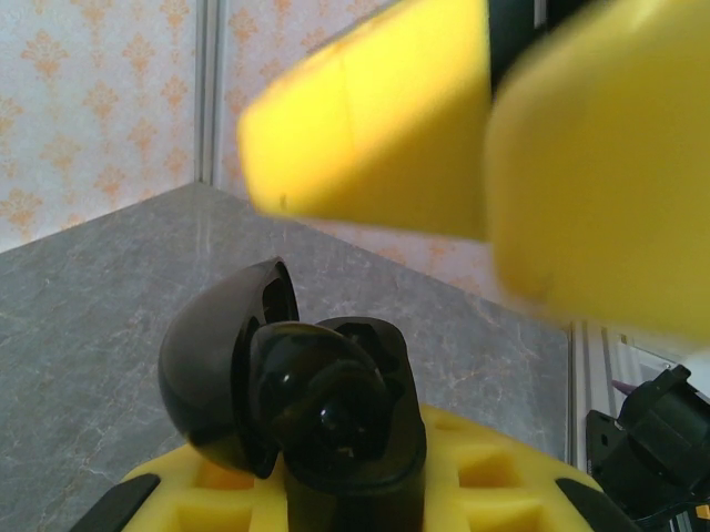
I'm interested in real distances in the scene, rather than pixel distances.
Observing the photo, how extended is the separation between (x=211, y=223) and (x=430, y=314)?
38.0cm

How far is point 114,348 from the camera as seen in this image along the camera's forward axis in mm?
456

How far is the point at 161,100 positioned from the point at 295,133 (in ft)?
2.530

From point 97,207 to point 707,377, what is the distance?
0.935m

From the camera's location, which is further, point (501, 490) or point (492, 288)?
point (492, 288)

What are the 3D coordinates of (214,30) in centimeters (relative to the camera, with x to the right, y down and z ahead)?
(-22.6, -39.7, 72.6)

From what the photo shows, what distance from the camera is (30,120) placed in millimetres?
548

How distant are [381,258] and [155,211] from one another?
1.241 ft

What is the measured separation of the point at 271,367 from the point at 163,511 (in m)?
0.023

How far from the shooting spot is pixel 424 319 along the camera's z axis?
2.000ft

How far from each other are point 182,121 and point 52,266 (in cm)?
36.1

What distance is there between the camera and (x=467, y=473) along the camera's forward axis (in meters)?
0.068

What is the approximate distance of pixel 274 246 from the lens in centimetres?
69.1

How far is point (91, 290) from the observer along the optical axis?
1.715 feet

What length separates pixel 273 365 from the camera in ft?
0.201

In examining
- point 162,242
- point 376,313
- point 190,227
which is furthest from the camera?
point 190,227

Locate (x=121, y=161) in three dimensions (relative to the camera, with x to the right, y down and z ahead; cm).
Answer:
(-36.7, -17.0, 69.7)

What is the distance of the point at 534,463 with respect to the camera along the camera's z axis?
6.6cm

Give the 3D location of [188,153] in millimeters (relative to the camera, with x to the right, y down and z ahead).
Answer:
(-308, -217, 830)

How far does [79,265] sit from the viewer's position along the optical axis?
55.9 cm

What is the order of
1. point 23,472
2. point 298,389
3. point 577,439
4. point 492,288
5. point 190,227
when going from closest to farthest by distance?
point 298,389, point 23,472, point 577,439, point 190,227, point 492,288

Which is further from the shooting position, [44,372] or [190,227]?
[190,227]
